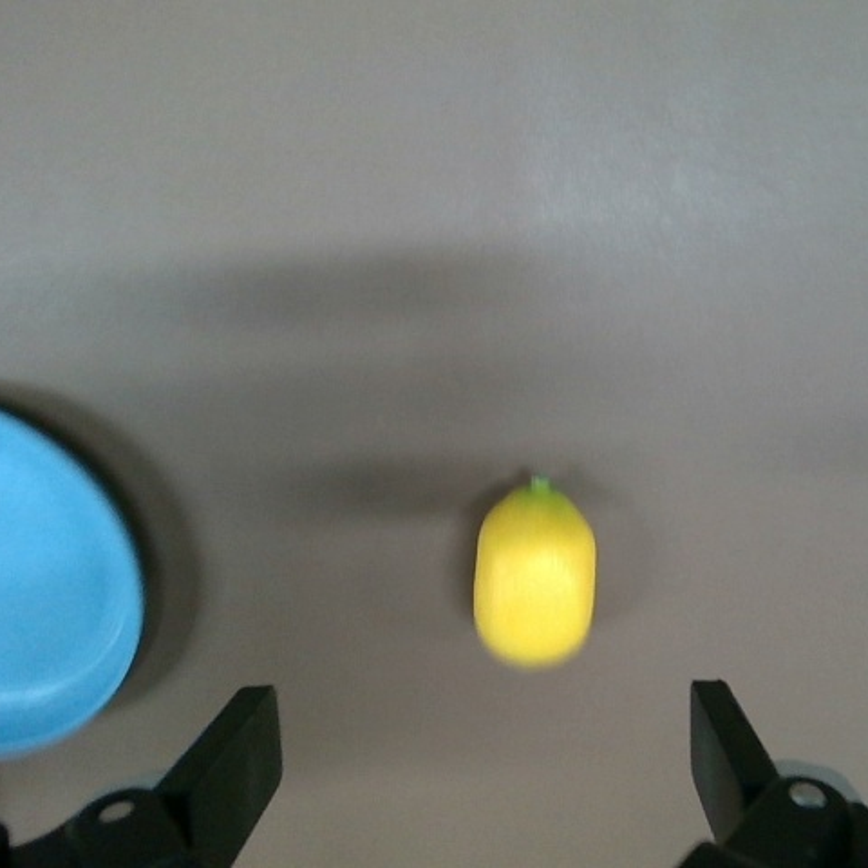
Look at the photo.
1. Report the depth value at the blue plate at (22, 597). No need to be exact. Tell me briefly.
I'd say 370 mm.
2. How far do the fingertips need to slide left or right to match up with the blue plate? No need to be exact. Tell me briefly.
Maybe 260 mm to the left.
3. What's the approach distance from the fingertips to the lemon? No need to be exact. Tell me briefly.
Estimated 149 mm.
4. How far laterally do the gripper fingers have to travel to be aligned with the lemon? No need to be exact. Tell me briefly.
13 mm to the right, approximately.
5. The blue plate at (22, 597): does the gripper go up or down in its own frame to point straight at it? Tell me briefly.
Move down.
